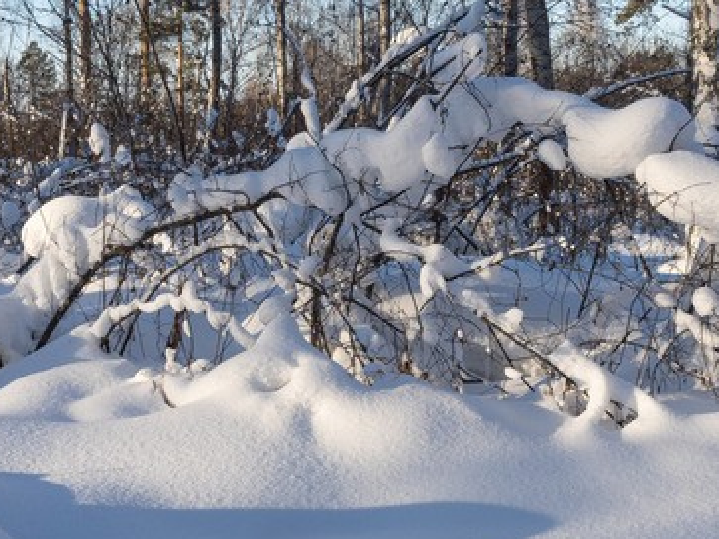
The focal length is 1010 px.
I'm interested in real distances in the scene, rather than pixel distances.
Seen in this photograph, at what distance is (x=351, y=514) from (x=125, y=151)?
3090mm

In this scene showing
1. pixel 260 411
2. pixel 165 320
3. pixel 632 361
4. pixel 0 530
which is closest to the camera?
pixel 0 530

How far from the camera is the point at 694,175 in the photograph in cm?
255

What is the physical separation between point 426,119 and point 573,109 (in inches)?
16.0

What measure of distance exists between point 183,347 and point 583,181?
1.73 m

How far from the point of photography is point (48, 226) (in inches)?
130

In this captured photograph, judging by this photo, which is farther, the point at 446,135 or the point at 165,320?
the point at 165,320

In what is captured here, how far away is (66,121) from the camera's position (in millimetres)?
7138

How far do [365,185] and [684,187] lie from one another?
90cm

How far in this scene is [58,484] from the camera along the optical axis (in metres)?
2.11

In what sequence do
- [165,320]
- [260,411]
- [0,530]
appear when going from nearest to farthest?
[0,530] < [260,411] < [165,320]

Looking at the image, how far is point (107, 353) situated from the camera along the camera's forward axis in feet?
10.3

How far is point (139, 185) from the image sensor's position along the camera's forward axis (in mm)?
4628

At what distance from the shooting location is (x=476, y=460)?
219 centimetres

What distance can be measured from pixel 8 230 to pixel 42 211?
6.15 ft

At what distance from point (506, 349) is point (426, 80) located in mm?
850

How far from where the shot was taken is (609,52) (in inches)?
291

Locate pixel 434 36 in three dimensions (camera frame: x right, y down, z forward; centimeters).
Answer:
(24, -73, 317)

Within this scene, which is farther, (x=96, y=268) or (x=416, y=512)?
(x=96, y=268)

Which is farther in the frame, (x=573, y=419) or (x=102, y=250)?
(x=102, y=250)

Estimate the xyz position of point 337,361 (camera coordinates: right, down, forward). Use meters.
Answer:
(-0.06, 0.25, 2.70)

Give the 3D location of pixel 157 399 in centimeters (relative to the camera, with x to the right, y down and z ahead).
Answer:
(-53, 34, 265)

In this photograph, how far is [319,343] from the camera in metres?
2.94
